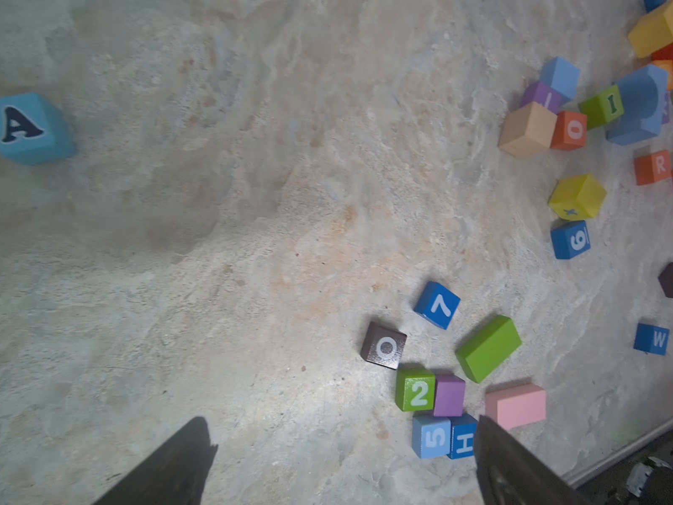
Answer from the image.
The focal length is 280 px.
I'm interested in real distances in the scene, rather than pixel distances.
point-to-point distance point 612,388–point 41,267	54.2 centimeters.
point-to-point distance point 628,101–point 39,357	54.0 centimeters.
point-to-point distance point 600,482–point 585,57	43.5 centimeters.
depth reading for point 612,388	31.3 centimeters.
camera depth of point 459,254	25.8 centimeters.
